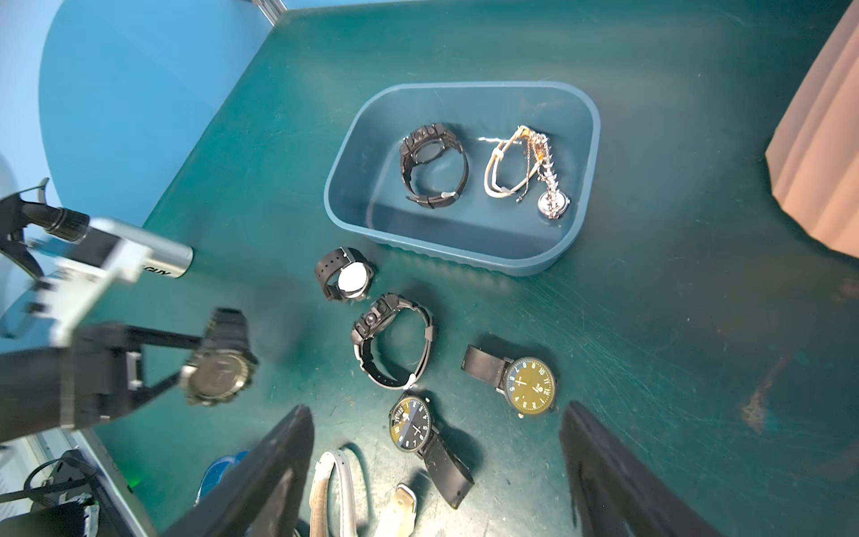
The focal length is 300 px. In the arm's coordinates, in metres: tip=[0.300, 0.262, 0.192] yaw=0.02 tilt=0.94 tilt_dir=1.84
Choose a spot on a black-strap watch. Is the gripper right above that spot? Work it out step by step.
Black-strap watch: pixel (431, 140)
Spot straight below the gripper: (498, 416)
Gap right in the picture ≈ -0.042 m
Gap up in the picture ≈ 0.242 m
Picture right, in the arm's axes = (cos(yaw), sin(yaw)) = (cos(0.02), sin(0.02)) = (1.000, 0.020)
Picture up, in the arm's axes = (-sin(yaw), cos(yaw)) = (-0.020, 1.000)
Move = gap right × picture right + gap up × picture up = -0.042 × (1.000, 0.020) + 0.242 × (-0.020, 1.000) = (-0.047, 0.241) m
Target = tip + move = (0.300, 0.262) + (-0.047, 0.241) = (0.253, 0.503) m
Distance to move = √((-0.047)² + 0.241²) = 0.246 m
Lined up (within 0.02 m)? 0.246 ≥ 0.02, so no
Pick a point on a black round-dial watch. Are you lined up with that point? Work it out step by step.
Black round-dial watch: pixel (523, 379)
Spot straight below the gripper: (498, 416)
Gap right in the picture ≈ 0.025 m
Gap up in the picture ≈ 0.026 m
Picture right, in the arm's axes = (cos(yaw), sin(yaw)) = (cos(0.02), sin(0.02)) = (1.000, 0.020)
Picture up, in the arm's axes = (-sin(yaw), cos(yaw)) = (-0.020, 1.000)
Move = gap right × picture right + gap up × picture up = 0.025 × (1.000, 0.020) + 0.026 × (-0.020, 1.000) = (0.024, 0.026) m
Target = tip + move = (0.300, 0.262) + (0.024, 0.026) = (0.324, 0.288) m
Distance to move = √(0.024² + 0.026²) = 0.035 m
Lined up (within 0.02 m)? 0.035 ≥ 0.02, so no
